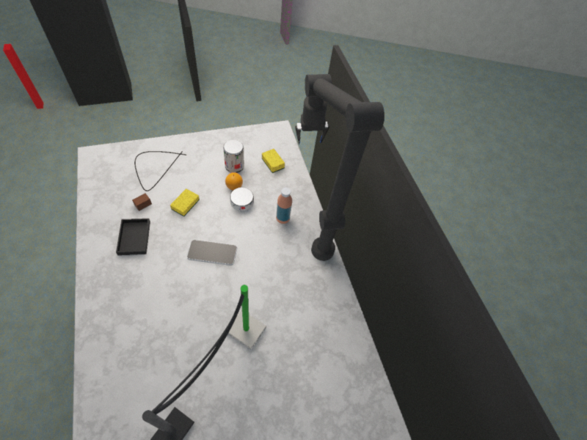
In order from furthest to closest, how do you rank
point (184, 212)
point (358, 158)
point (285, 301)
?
1. point (184, 212)
2. point (285, 301)
3. point (358, 158)

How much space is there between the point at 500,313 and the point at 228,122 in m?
2.07

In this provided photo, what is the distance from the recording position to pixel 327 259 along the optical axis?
1307mm

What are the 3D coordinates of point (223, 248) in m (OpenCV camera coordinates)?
(-0.233, 0.094, 1.301)

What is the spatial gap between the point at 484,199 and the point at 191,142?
1.93 m

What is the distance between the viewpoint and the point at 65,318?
1.90 metres

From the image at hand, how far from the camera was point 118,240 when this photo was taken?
127.0 centimetres

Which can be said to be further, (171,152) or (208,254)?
(171,152)

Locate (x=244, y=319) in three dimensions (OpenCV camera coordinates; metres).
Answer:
(-0.132, 0.270, 1.061)

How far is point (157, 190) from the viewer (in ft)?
4.65

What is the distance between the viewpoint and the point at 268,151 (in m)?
1.53

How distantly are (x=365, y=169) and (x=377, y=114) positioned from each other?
1.877 ft

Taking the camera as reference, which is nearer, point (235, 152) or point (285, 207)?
point (285, 207)

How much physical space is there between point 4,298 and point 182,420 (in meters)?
1.47

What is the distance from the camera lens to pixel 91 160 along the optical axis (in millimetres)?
1466

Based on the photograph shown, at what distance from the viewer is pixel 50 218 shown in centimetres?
219.3

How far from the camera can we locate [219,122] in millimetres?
2727

